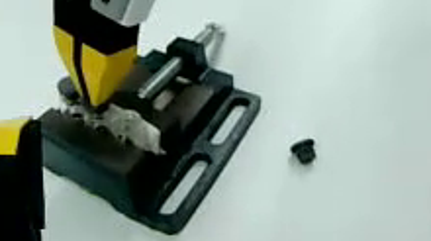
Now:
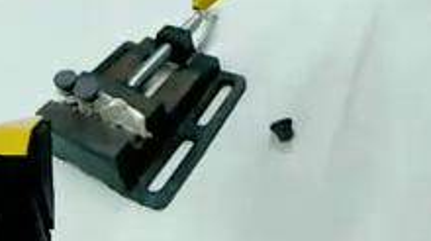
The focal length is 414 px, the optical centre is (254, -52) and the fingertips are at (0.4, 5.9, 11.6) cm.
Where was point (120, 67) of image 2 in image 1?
[128, 78]
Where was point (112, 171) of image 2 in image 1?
[122, 191]
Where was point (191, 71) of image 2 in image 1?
[204, 87]
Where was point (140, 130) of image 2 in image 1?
[152, 146]
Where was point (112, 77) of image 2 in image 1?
[121, 88]
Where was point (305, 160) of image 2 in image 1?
[326, 184]
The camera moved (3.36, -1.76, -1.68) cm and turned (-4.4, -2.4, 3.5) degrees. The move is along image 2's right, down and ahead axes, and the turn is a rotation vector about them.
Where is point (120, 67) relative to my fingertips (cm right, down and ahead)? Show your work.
In image 1: (128, 78)
Lens distortion: large, but it has little effect on this depth
Corrected for the turn = (128, 78) rotated by (4.4, 2.4, -3.5) degrees = (156, 49)
Parallax in x = 156 − 120 = 36 px
Pixels from centre = 156 − 254 = -98 px
Depth = (focal length × move right − pixels from centre × move ahead) ÷ parallax = (414 × 3.36 − (-98) × (-1.68)) ÷ 36 = (1391.04 − 164.64) ÷ 36 = 1226.4 ÷ 36 = 34.1 cm
Right of the camera ≈ -11.9 cm
Down from the camera ≈ 10.5 cm
Offset = (right, down, depth) − fingertips = (-11.9, 10.5, 34.1) − (0.4, 5.9, 11.6) = (-12.3, 4.6, 22.5) cm
Would closing now pinch that exact spot? no
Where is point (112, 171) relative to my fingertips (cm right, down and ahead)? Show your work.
In image 1: (122, 191)
Lens distortion: too large to triangulate
Depth by eye ≈ 23.4 cm
Right of the camera ≈ -9.4 cm
Down from the camera ≈ 14.8 cm
Offset = (right, down, depth) − fingertips = (-9.4, 14.8, 23.4) − (0.4, 5.9, 11.6) = (-9.8, 8.9, 11.8) cm
Would closing now pinch that exact spot? no
